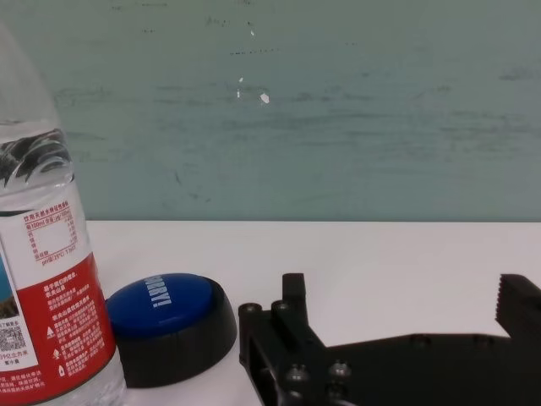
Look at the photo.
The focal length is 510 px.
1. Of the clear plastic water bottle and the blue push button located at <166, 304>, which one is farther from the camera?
the blue push button
